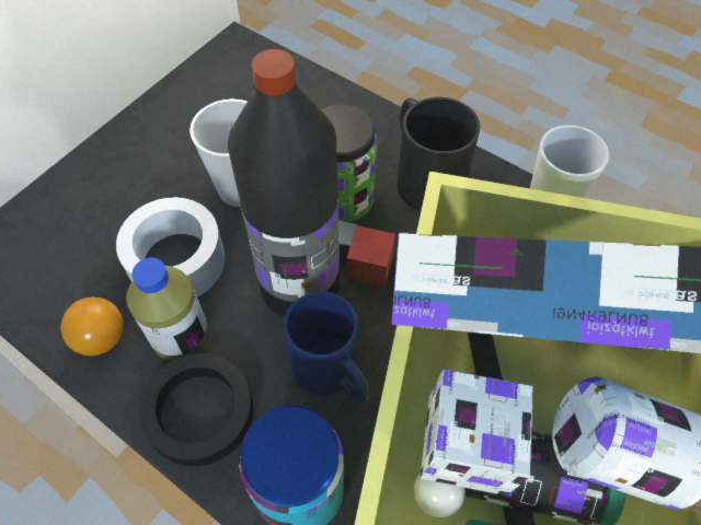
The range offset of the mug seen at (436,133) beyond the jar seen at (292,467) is 277mm.
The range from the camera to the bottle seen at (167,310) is 597mm.
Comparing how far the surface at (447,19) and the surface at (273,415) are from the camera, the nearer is the surface at (273,415).
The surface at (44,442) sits 1388mm from the camera.
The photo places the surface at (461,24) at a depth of 2107mm.
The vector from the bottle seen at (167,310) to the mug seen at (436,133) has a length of 378mm.
